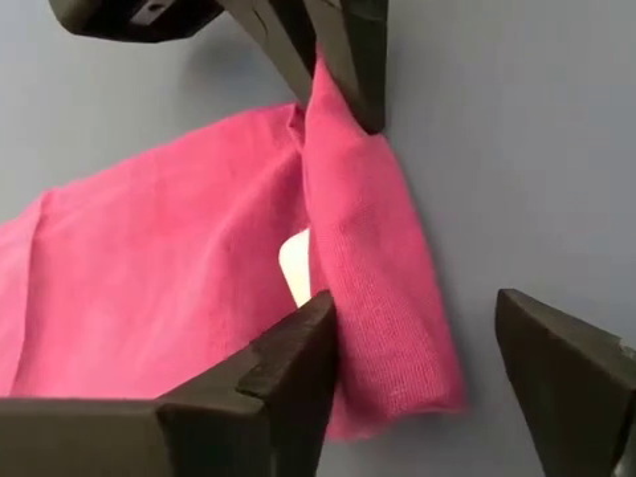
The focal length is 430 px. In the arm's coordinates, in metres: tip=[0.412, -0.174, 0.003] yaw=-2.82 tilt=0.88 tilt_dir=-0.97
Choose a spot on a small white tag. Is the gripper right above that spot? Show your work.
Small white tag: at (294, 247)
Going straight down, the gripper lands at: (419, 317)
Offset right in the image ≈ -0.039 m
Offset up in the image ≈ 0.027 m
Image right, in the arm's axes = (cos(yaw), sin(yaw)) = (cos(-2.82), sin(-2.82)) = (-0.949, -0.316)
Image up, in the arm's axes = (-sin(yaw), cos(yaw)) = (0.316, -0.949)
Move = offset right × image right + offset up × image up = -0.039 × (-0.949, -0.316) + 0.027 × (0.316, -0.949) = (0.046, -0.013) m
New position = tip + move = (0.412, -0.174) + (0.046, -0.013) = (0.458, -0.187) m
Distance to move = √(0.046² + (-0.013)²) = 0.048 m
Lined up (within 0.02 m)? 0.048 ≥ 0.02, so no
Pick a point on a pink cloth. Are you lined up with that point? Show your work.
Pink cloth: at (121, 286)
Going straight down, the gripper lands at: (419, 317)
Offset right in the image ≈ -0.110 m
Offset up in the image ≈ 0.023 m
Image right, in the arm's axes = (cos(yaw), sin(yaw)) = (cos(-2.82), sin(-2.82)) = (-0.949, -0.316)
Image up, in the arm's axes = (-sin(yaw), cos(yaw)) = (0.316, -0.949)
Move = offset right × image right + offset up × image up = -0.110 × (-0.949, -0.316) + 0.023 × (0.316, -0.949) = (0.112, 0.013) m
New position = tip + move = (0.412, -0.174) + (0.112, 0.013) = (0.524, -0.161) m
Distance to move = √(0.112² + 0.013²) = 0.113 m
Lined up (within 0.02 m)? 0.113 ≥ 0.02, so no
